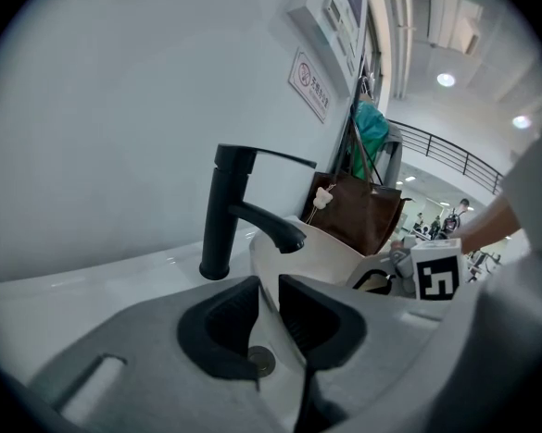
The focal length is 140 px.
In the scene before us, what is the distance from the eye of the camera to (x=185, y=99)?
0.443 ft

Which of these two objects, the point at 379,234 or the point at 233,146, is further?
the point at 379,234

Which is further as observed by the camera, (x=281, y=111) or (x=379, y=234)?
(x=379, y=234)

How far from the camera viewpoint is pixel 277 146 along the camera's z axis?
0.317 metres

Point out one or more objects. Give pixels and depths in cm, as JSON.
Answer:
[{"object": "black tap", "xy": [228, 210], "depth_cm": 14.3}]

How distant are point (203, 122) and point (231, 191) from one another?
13.5 cm

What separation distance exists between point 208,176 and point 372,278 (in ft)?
1.116

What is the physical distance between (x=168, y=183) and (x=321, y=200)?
1.536ft

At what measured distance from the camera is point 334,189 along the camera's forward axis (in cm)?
51.7

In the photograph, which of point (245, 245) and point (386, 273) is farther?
point (245, 245)

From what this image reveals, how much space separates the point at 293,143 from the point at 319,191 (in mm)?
218

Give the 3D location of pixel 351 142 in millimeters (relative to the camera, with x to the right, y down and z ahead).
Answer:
(343, -312, 499)

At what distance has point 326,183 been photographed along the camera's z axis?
53.5 centimetres

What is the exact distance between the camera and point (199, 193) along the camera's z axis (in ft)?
0.728

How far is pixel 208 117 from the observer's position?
17.3 cm

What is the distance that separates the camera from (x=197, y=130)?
172 millimetres

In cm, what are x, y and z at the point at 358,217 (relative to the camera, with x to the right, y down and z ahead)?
(30.5, 0.7, 44.7)

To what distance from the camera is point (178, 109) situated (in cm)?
13.6
